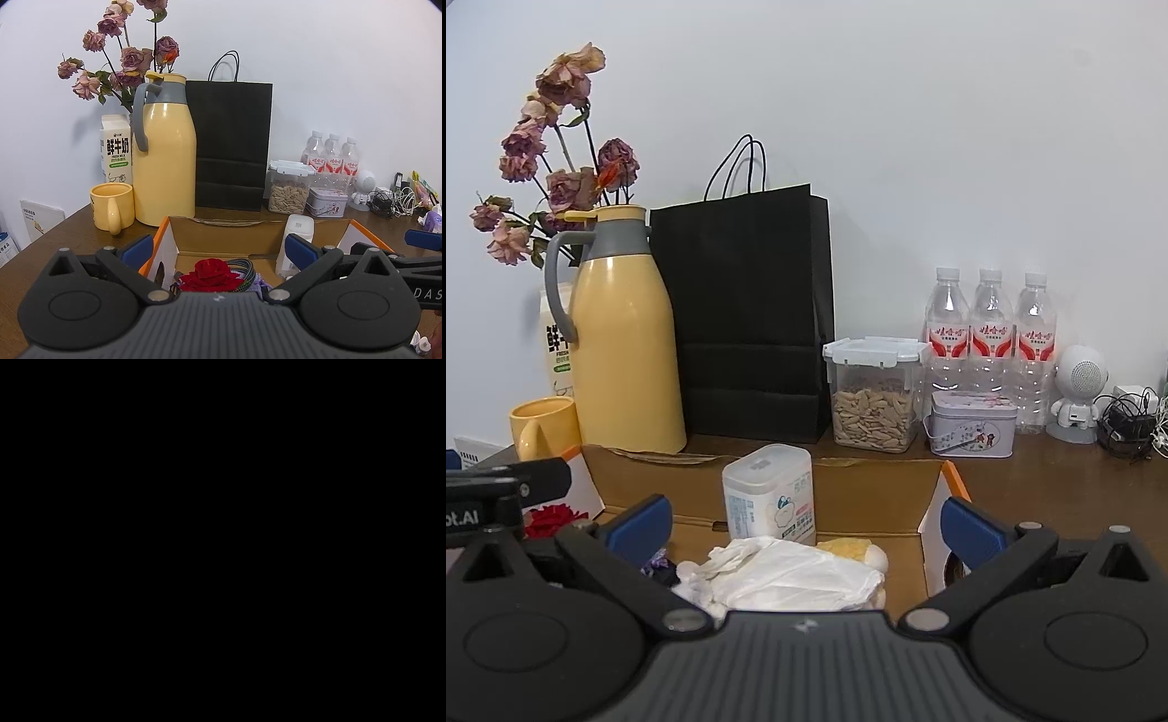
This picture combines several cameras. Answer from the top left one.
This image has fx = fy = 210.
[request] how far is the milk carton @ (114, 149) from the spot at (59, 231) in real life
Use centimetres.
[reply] 23.8
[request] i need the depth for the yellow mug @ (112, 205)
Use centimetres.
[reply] 33.3
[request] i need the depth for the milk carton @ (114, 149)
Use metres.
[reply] 0.455
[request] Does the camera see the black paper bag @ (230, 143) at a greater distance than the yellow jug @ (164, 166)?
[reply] yes
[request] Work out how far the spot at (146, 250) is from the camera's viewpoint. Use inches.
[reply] 4.8
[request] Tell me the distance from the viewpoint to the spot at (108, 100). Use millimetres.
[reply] 591
